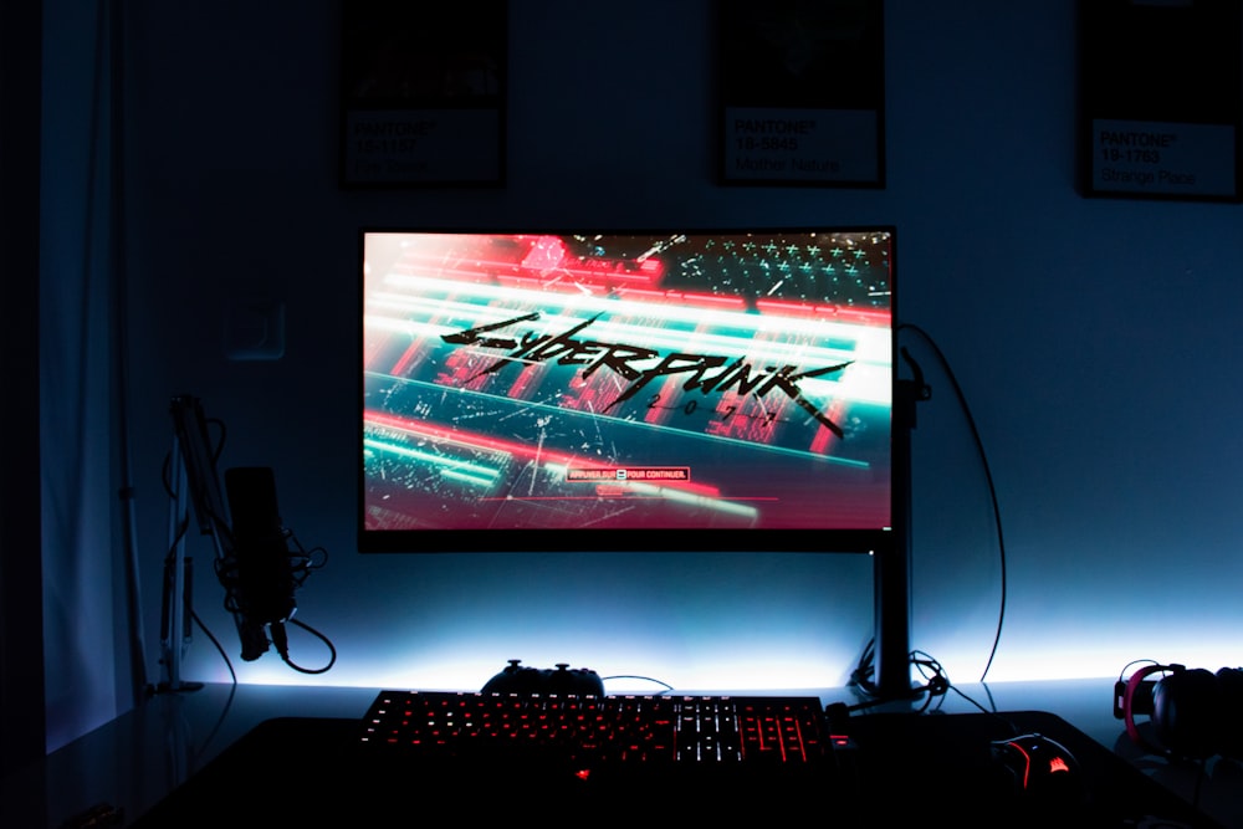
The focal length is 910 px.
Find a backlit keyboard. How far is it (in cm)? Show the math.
Position in the image: (602, 728)
Opposite edges: (363, 721), (833, 740)
Apparent size = √((833 − 363)² + (740 − 721)²) = 470 px
Real size ≈ 42.7 cm
Distance from the camera = focal length × real size ÷ apparent size = 910 × 42.7 ÷ 470 = 82.7 cm
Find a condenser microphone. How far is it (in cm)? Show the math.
Position in the image: (259, 558)
Opposite edges: (251, 466), (261, 655)
Apparent size = √((261 − 251)² + (655 − 466)²) = 189 px
Real size ≈ 19.6 cm
Distance from the camera = focal length × real size ÷ apparent size = 910 × 19.6 ÷ 189 = 94.4 cm
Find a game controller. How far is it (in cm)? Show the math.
Position in the image: (545, 680)
Opposite edges: (489, 680), (603, 682)
Apparent size = √((603 − 489)² + (682 − 680)²) = 114 px
Real size ≈ 12.4 cm
Distance from the camera = focal length × real size ÷ apparent size = 910 × 12.4 ÷ 114 = 99.0 cm
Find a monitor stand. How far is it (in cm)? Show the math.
Position in the image: (896, 554)
Opposite edges: (889, 699), (909, 353)
Apparent size = √((909 − 889)² + (699 − 353)²) = 347 px
Real size ≈ 40.2 cm
Distance from the camera = focal length × real size ÷ apparent size = 910 × 40.2 ÷ 347 = 105.4 cm
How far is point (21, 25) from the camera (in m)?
1.078
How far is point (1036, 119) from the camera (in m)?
1.213
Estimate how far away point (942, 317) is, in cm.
119.6
